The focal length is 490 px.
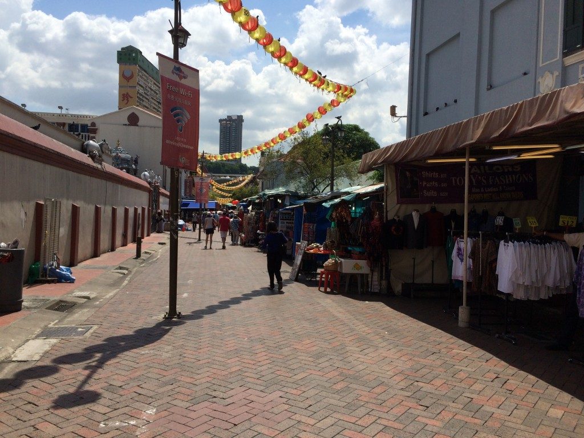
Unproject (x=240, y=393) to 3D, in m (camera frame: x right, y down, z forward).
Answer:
(-0.53, 1.83, 5.09)

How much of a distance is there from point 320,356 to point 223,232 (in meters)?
19.7

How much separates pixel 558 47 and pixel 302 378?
8.91 m

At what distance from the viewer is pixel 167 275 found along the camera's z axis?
1483 centimetres

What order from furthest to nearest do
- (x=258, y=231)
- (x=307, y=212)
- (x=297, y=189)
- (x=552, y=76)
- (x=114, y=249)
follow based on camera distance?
(x=297, y=189) > (x=258, y=231) > (x=114, y=249) > (x=307, y=212) > (x=552, y=76)

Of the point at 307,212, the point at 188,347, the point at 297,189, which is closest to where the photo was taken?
the point at 188,347

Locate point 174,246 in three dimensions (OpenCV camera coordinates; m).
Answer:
(-2.09, 0.48, 8.66)

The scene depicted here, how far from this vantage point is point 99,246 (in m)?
18.2

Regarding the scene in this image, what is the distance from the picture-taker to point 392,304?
34.4ft

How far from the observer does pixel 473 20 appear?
44.4 ft

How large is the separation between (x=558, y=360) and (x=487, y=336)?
1346mm

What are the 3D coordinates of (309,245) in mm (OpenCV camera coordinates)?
(527, 803, 14703)

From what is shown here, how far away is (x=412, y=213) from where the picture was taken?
1113cm

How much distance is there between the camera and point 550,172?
10.5 meters

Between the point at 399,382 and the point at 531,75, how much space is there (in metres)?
8.62

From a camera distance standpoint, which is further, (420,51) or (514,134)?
(420,51)

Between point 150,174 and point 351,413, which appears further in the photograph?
point 150,174

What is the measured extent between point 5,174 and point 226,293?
5.30 metres

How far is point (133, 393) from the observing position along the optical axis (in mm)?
5031

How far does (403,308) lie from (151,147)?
159 ft

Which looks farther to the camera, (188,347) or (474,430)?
(188,347)

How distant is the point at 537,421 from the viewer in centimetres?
455

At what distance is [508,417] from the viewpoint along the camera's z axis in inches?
182
